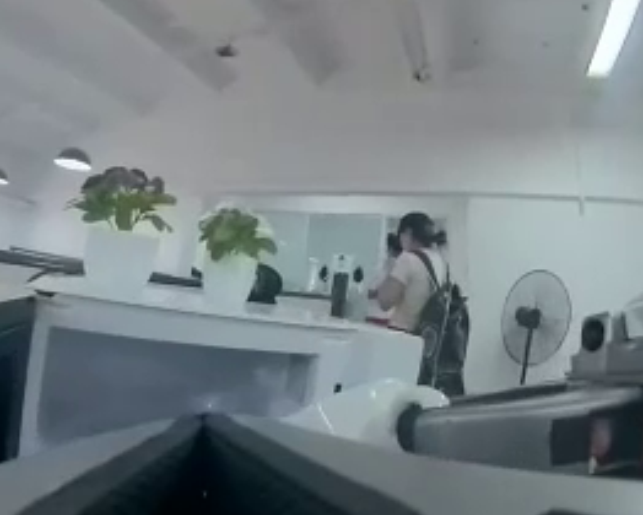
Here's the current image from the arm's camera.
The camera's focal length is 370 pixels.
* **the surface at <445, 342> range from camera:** 1.89 metres
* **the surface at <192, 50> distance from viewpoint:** 3.62 metres
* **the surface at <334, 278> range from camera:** 4.06 metres
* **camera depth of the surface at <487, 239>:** 3.73 metres
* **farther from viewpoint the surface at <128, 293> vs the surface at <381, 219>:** the surface at <381, 219>
